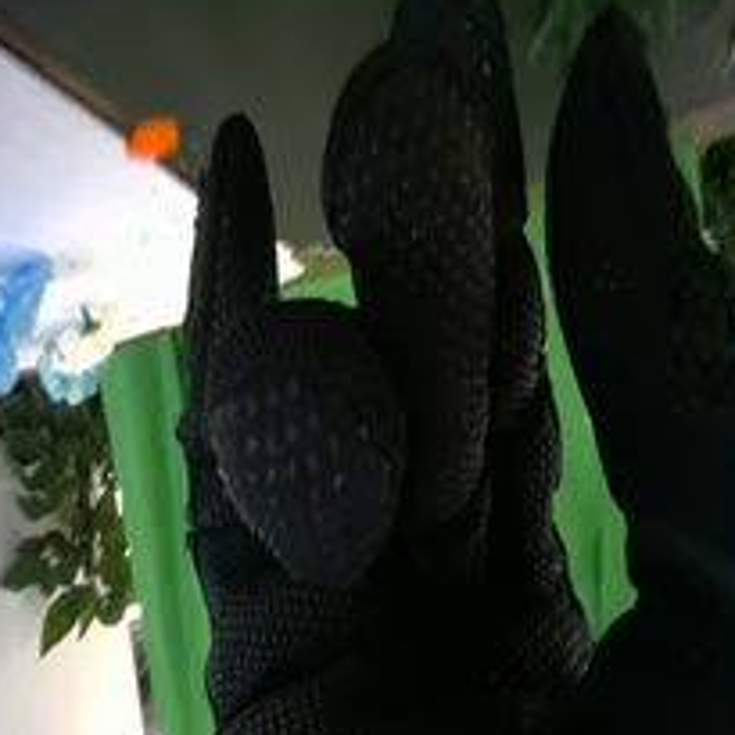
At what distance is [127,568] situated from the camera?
2.87 m

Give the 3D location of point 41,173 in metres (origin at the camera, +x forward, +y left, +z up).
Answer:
(0.144, 0.114, 0.038)

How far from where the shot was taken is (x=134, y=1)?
98mm

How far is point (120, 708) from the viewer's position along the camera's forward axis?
3.31 metres

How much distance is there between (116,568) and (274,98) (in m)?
3.31

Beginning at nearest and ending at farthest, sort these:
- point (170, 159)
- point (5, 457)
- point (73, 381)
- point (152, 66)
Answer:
point (152, 66), point (170, 159), point (73, 381), point (5, 457)

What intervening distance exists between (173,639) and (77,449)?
174.8 cm

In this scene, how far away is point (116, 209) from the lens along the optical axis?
18.3 cm

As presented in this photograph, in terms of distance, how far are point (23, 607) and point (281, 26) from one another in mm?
3431

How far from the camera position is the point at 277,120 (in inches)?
6.28

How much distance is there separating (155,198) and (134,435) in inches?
54.46

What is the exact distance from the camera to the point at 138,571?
1399 millimetres

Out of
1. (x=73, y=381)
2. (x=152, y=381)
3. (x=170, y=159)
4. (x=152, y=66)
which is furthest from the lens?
(x=152, y=381)

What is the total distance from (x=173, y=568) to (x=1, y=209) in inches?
56.59

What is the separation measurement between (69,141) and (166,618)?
4.925ft

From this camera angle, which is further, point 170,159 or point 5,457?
point 5,457

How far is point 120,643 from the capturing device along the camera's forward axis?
10.939 feet

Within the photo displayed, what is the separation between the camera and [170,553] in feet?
4.65

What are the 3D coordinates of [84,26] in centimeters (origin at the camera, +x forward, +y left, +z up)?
(10.0, 6.9, 4.7)

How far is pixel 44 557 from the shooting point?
2.69 metres

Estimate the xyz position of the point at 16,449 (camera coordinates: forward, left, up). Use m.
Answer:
(2.611, 2.193, -0.289)

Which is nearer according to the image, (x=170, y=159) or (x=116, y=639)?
(x=170, y=159)
